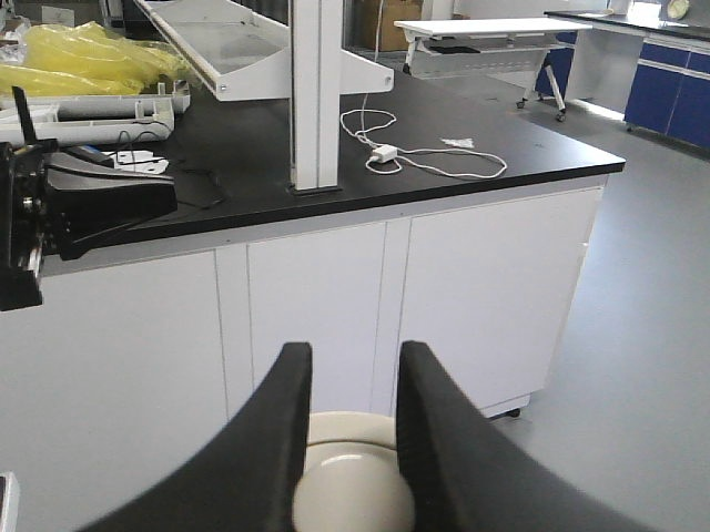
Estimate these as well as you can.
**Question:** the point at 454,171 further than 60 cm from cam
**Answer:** Yes.

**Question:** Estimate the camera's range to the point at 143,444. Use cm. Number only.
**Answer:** 111.4

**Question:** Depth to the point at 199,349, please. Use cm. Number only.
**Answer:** 105.2

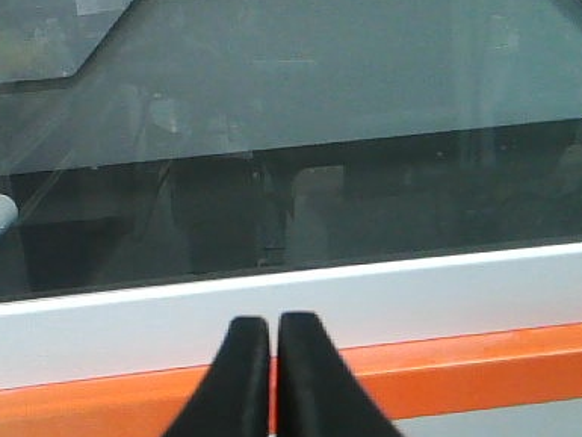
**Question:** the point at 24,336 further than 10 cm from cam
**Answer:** Yes.

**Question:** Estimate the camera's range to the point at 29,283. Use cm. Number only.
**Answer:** 66.4

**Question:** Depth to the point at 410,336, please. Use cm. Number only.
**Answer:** 33.4

